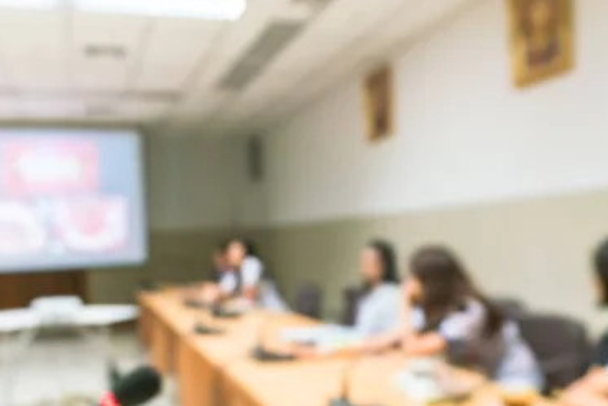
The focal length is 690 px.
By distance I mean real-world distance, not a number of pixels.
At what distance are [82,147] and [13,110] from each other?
2.56 ft

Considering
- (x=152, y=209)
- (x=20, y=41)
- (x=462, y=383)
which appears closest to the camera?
(x=462, y=383)

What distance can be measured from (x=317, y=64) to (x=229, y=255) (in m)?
1.85

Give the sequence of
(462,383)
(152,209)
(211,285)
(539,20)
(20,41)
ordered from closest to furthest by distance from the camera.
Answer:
(462,383) < (539,20) < (20,41) < (211,285) < (152,209)

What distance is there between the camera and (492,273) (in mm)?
4229

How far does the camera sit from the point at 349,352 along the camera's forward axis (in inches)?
110

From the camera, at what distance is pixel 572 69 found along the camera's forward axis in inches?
139

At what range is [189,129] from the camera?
8.47 m

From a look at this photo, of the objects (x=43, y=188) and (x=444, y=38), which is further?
(x=43, y=188)

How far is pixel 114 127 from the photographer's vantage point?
7.91 metres

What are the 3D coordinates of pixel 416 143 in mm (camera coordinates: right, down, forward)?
(797, -417, 5053)

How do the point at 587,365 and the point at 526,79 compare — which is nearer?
the point at 587,365

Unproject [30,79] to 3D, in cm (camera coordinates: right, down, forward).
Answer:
(-226, -102, 563)

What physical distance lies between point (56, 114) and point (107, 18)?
11.0ft

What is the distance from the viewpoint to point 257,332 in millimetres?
3601

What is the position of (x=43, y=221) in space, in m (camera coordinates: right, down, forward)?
(-2.73, 0.19, 7.10)

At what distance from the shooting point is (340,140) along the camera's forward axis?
20.9ft

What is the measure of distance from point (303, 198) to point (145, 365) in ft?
20.8

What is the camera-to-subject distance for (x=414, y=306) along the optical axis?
3.32m

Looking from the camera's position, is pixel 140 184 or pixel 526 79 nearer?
pixel 526 79

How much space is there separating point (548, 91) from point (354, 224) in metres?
2.61

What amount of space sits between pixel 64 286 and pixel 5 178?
174cm

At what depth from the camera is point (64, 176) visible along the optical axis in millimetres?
7203
